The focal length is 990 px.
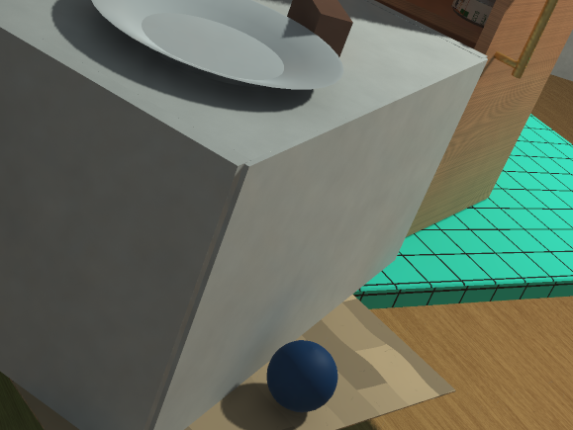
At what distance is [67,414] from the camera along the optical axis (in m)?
0.70

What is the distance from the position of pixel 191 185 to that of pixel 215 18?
228mm

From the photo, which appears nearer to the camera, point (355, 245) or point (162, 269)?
point (162, 269)

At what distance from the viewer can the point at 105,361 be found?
66.5 centimetres

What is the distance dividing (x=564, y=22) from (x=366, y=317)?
46.4 cm

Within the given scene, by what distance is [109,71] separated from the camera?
62.9 cm

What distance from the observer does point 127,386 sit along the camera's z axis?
0.66m

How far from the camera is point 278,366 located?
0.77 metres

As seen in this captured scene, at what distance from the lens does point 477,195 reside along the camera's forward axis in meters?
1.27

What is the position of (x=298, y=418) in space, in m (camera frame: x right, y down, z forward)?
(0.009, 0.162, 0.788)

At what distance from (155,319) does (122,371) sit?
52 millimetres

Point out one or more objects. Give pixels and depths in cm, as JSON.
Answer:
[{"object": "ball", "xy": [302, 376], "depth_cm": 76.1}, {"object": "block", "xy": [321, 14], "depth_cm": 77.7}, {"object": "plate", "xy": [216, 32], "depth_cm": 75.2}]

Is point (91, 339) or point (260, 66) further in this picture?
point (260, 66)

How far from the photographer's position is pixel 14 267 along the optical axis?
68.3 centimetres

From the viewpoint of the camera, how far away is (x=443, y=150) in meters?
1.01

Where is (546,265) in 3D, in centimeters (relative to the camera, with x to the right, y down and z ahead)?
(31.5, 6.1, 120.2)

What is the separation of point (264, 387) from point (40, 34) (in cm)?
33.8

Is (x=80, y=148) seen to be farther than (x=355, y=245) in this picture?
No
